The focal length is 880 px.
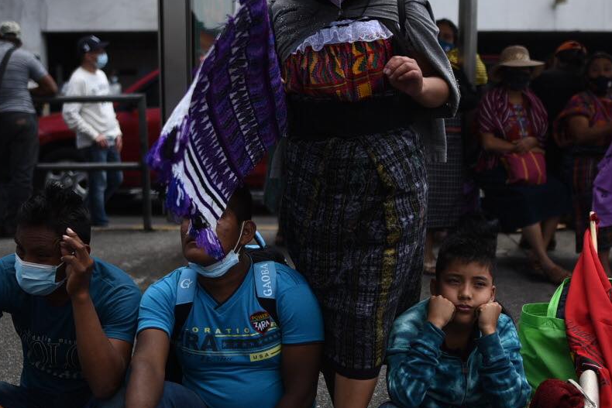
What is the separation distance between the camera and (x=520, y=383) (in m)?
2.78

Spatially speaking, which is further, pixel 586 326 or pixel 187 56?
pixel 187 56

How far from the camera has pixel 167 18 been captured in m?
5.80

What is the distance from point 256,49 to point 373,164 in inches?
20.7

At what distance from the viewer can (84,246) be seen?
2750mm

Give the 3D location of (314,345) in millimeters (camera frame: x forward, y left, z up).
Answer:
(2853, -27, -461)

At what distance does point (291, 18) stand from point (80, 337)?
1213mm

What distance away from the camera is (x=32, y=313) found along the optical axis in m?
2.97

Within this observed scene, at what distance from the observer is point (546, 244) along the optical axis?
5.96 meters

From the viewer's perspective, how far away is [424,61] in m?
2.82

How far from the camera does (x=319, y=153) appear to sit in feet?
9.43

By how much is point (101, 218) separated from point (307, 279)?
5.49 meters

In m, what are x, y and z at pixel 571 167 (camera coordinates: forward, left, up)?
(6.00, -1.80, 0.25)

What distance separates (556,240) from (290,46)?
4.92 metres

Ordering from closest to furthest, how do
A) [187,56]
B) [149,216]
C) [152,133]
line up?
1. [187,56]
2. [149,216]
3. [152,133]

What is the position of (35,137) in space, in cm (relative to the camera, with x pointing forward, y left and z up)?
(751, 227, 56)

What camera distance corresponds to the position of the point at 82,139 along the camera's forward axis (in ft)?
28.0

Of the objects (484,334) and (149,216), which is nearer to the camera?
(484,334)

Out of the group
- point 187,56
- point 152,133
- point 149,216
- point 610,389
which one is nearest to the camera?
point 610,389

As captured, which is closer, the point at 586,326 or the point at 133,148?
the point at 586,326

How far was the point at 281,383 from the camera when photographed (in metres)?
2.88

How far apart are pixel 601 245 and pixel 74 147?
5.82m

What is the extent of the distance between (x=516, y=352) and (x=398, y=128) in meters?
0.82
